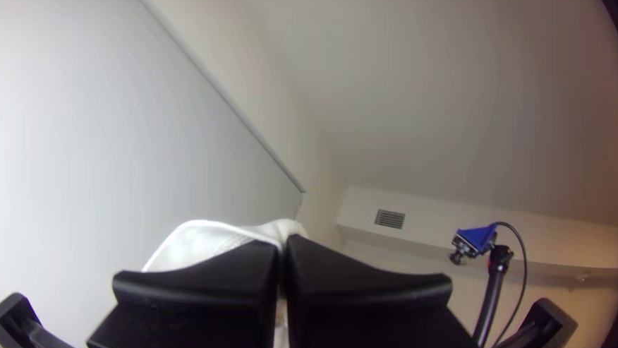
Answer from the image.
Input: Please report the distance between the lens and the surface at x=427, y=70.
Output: 35.2 in.
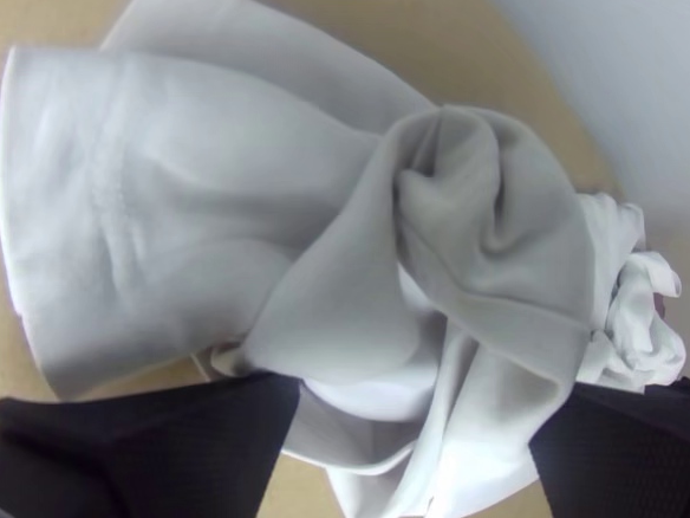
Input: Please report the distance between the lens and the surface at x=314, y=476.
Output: 5.2 in.
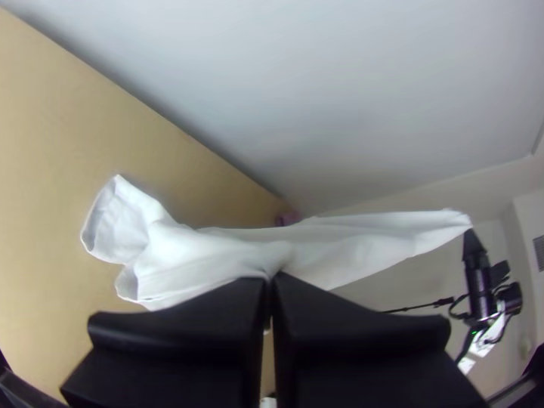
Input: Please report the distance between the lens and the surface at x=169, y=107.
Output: 26.1 in.
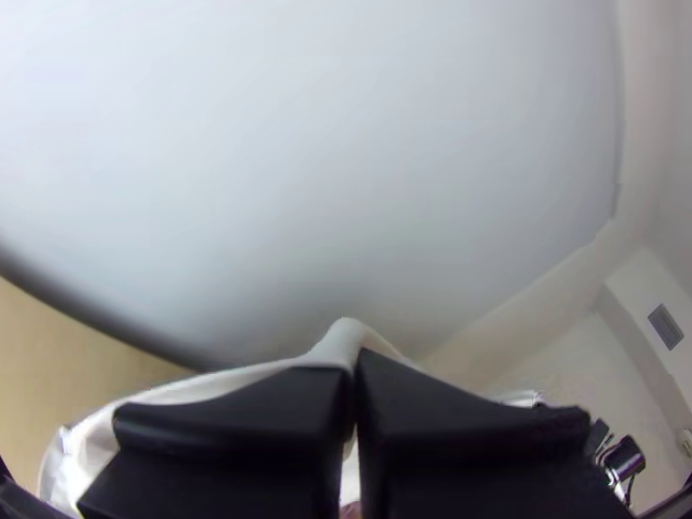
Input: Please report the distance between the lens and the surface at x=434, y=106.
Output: 20.5 in.
